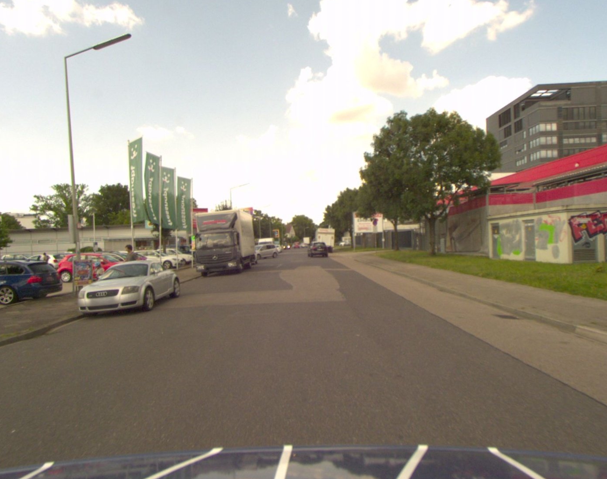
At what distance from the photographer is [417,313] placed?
9.82 m

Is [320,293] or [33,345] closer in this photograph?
[33,345]

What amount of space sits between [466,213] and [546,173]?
70.1ft

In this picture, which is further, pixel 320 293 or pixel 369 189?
pixel 369 189

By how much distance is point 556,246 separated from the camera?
19679mm

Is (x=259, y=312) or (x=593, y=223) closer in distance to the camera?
(x=259, y=312)

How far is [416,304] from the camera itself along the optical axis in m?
11.3

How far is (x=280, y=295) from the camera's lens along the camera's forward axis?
12.8 meters

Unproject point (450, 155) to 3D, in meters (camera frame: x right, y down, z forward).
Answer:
(8.90, -5.10, 24.80)

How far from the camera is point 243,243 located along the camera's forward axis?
22847 millimetres

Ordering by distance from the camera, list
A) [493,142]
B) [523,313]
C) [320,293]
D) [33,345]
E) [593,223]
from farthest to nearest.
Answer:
[493,142] → [593,223] → [320,293] → [523,313] → [33,345]

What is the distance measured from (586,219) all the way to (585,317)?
1254 cm

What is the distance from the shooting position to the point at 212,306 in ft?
36.0

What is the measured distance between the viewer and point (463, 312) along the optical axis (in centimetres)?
1023

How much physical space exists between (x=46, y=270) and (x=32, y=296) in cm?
113

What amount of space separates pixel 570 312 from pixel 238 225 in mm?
16917

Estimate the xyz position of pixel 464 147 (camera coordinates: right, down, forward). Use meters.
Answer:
(9.82, -5.63, 25.04)

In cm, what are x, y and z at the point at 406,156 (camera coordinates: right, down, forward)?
(676, -553, 2689)

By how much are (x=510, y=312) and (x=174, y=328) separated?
7855 millimetres

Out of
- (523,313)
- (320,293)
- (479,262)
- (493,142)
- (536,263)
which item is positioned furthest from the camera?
(493,142)

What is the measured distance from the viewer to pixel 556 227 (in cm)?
1968

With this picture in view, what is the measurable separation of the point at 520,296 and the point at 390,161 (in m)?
17.5

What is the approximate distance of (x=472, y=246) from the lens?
95.7ft
